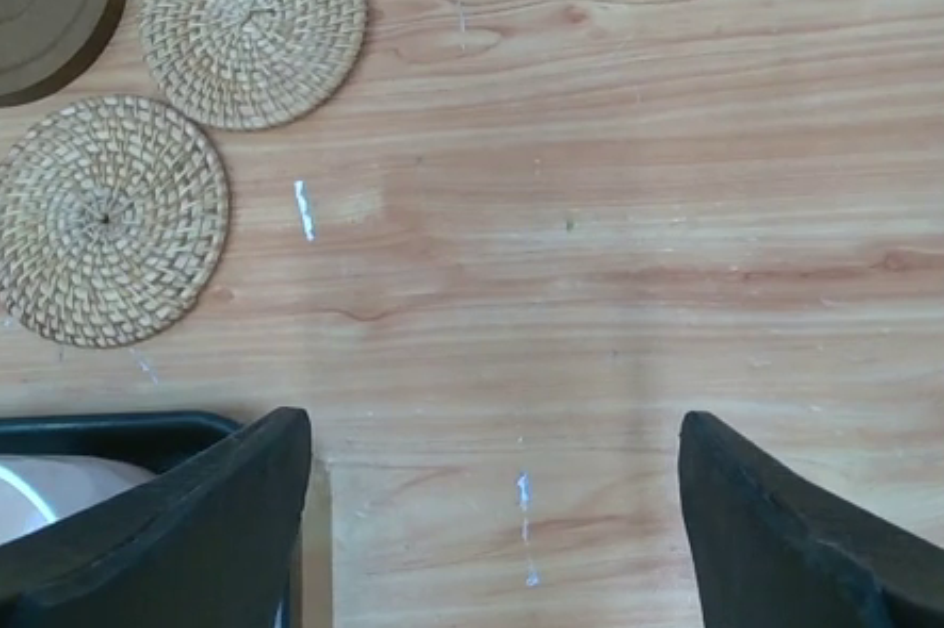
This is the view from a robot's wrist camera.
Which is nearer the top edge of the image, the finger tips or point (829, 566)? the finger tips
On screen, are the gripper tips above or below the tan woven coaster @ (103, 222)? below
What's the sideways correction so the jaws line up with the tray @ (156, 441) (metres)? left: 0.134
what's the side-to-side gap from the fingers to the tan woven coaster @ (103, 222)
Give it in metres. left: 0.168
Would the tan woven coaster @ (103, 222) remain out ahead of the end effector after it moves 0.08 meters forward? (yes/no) yes
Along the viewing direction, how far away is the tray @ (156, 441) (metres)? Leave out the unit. 0.313
